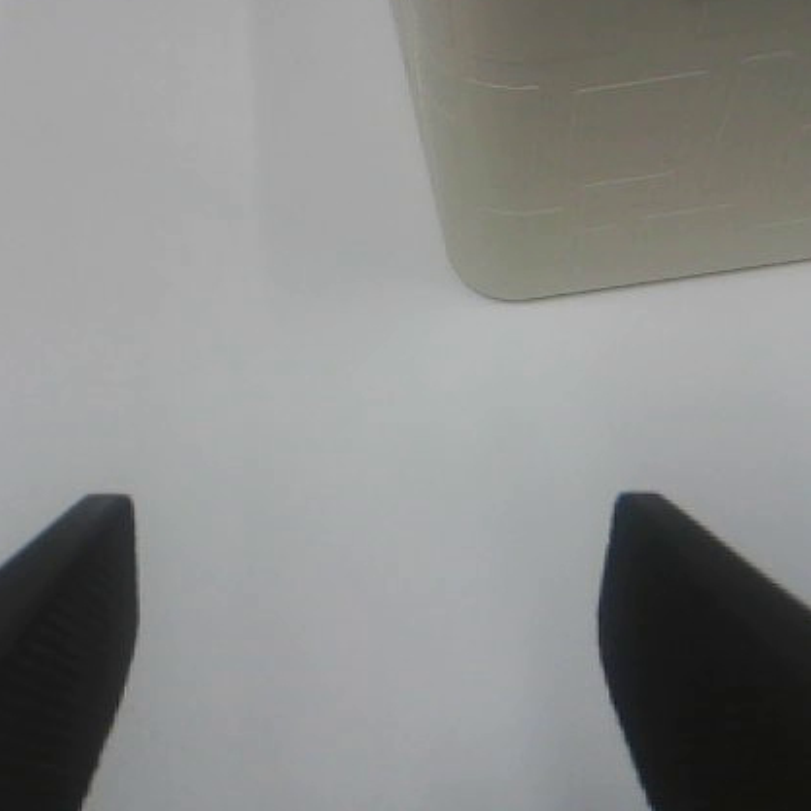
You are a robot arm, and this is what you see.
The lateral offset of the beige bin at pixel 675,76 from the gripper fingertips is 11 centimeters right.
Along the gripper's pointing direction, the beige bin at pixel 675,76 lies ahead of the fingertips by 24 centimeters.
